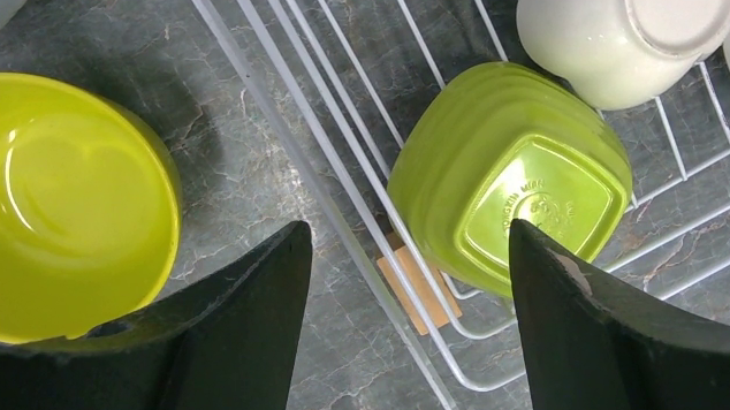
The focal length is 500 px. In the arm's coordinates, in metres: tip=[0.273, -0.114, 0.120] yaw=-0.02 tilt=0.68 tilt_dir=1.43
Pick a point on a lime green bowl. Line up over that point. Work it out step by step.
Lime green bowl: pixel (512, 154)
Going straight down, the gripper lands at: (393, 174)
Error right in the image ~ 0.043 m
Error up in the image ~ 0.015 m
Image right, in the arm's axes = (cos(yaw), sin(yaw)) = (cos(-0.02), sin(-0.02)) = (1.000, -0.020)
Image up, in the arm's axes = (-sin(yaw), cos(yaw)) = (0.020, 1.000)
Move = error right * image right + error up * image up = 0.043 * (1.000, -0.020) + 0.015 * (0.020, 1.000) = (0.043, 0.014) m
Target = tip + move = (0.273, -0.114) + (0.043, 0.014) = (0.316, -0.100) m
Length of the move = sqrt(0.043**2 + 0.014**2) = 0.045 m
Lined up to begin with (within 0.02 m)? 0.045 >= 0.02, so no
